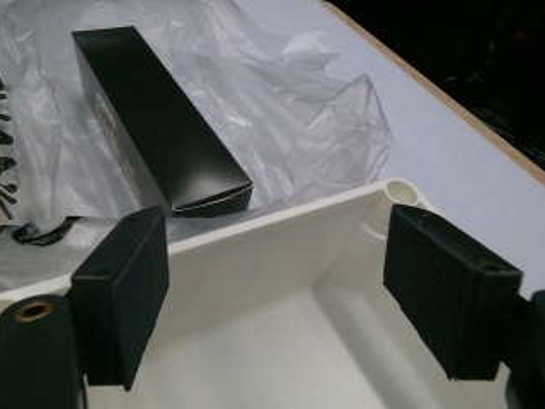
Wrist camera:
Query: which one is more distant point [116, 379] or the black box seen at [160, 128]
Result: The black box seen at [160, 128].
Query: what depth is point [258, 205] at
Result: 25.7cm.
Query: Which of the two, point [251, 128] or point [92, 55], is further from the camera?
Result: Point [251, 128].
